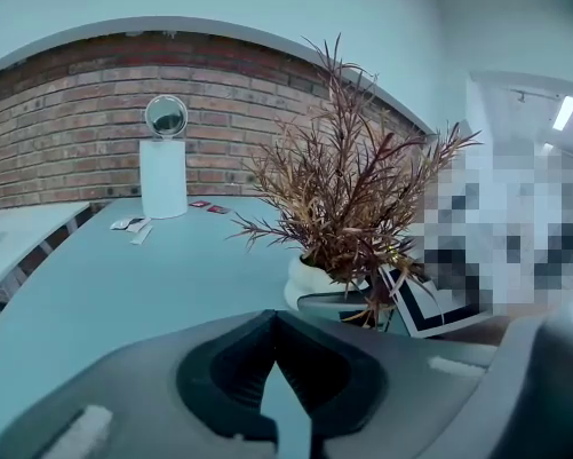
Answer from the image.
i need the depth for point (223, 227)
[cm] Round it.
43 centimeters
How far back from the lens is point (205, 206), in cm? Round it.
55 centimeters
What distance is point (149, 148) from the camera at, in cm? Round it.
34 centimeters
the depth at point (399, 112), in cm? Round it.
93 centimeters
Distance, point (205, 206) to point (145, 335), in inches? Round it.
18 inches
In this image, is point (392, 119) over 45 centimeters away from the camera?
yes
